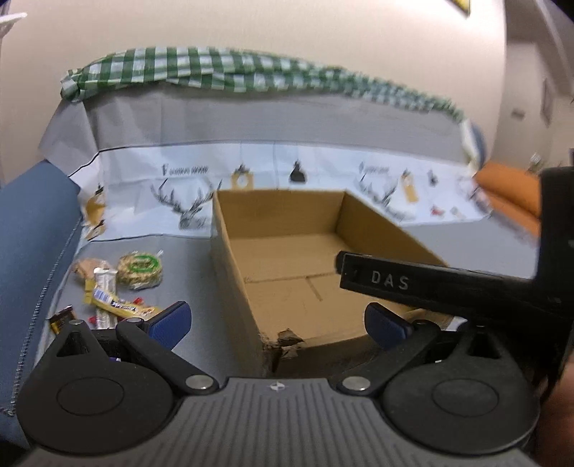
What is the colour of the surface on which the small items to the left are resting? Grey.
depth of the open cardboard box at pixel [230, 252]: About 29.3cm
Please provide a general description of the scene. An open, empty-looking cardboard container stands on a grey surface, with a group of small packaged items to its left. Behind it are a pale fabric printed with animal figures and a green and white checked fabric. Black gripper parts are visible in the foreground.
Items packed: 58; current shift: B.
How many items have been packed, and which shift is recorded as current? A total of 58 items have been packed, and the current shift is B.
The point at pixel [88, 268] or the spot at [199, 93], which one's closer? The point at pixel [88, 268]
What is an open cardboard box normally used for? It is normally used for storing or transporting goods.
